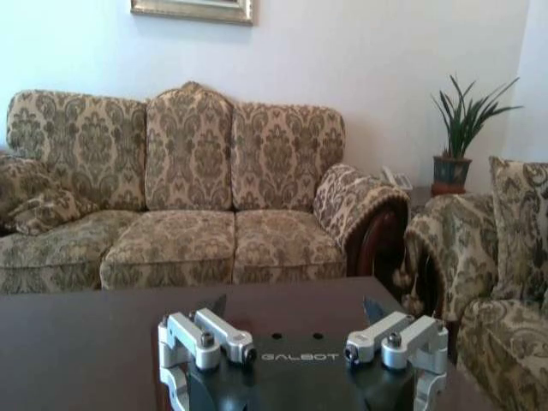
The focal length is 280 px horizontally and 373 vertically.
<question>i need the depth for the spot at pixel (323, 201)
Use cm. Return JSON.</question>
<answer>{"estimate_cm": 171.2}</answer>
<question>Which sits further from the lens, the spot at pixel (101, 203) or the spot at pixel (31, 282)? Return JSON.</question>
<answer>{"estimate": "spot at pixel (101, 203)"}</answer>
<question>Estimate the distance from the camera to the spot at pixel (125, 185). Use cm. Return JSON.</question>
<answer>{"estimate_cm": 169.4}</answer>
<question>Estimate how far from the lens the spot at pixel (55, 256) is. Use cm. Return JSON.</question>
<answer>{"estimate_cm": 114.9}</answer>
<question>How far back from the lens is the spot at pixel (335, 316) (cm)? Return JSON.</question>
<answer>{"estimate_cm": 78.5}</answer>
